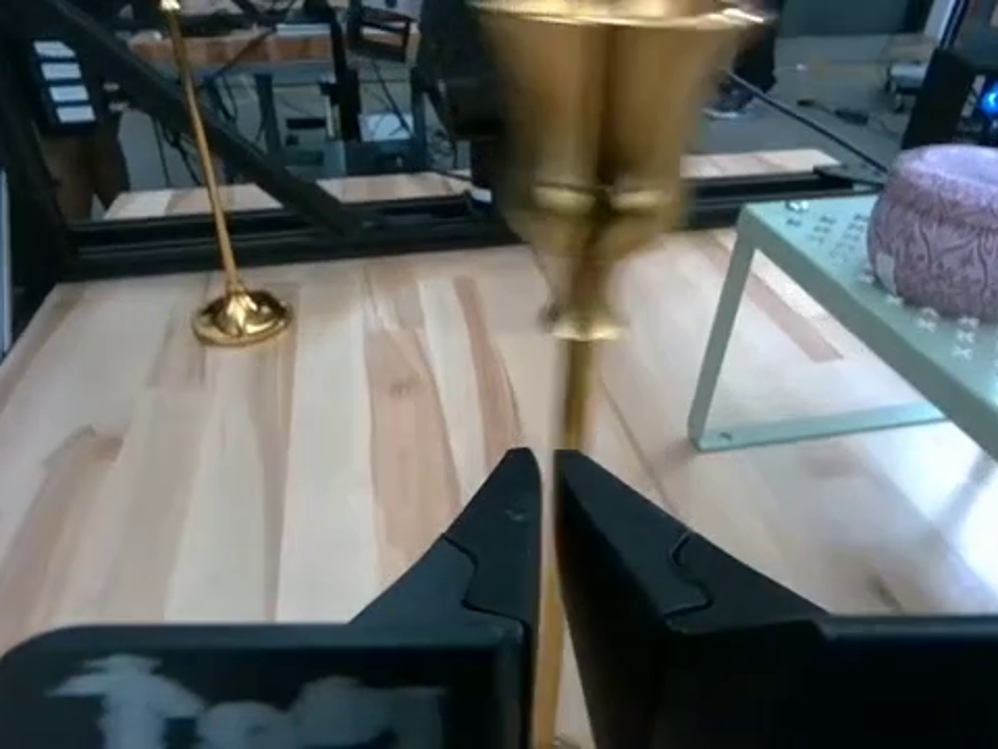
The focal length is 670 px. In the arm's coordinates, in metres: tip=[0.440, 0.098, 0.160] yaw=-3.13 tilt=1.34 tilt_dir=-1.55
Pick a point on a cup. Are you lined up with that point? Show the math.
Cup: pixel (612, 125)
Going straight down, the gripper lands: below the picture
Offset right in the picture ≈ 0.009 m
Offset up in the picture ≈ 0.014 m
Picture right, in the arm's axes = (cos(yaw), sin(yaw)) = (cos(-3.13), sin(-3.13)) = (-1.000, -0.012)
Picture up, in the arm's axes = (-sin(yaw), cos(yaw)) = (0.012, -1.000)
Move = offset right * picture right + offset up * picture up = 0.009 * (-1.000, -0.012) + 0.014 * (0.012, -1.000) = (-0.009, -0.014) m
New position = tip + move = (0.440, 0.098) + (-0.009, -0.014) = (0.431, 0.084) m
Distance to move = sqrt((-0.009)^2 + (-0.014)^2) = 0.017 m
Lined up (within 0.02 m)? 0.017 < 0.02, so yes
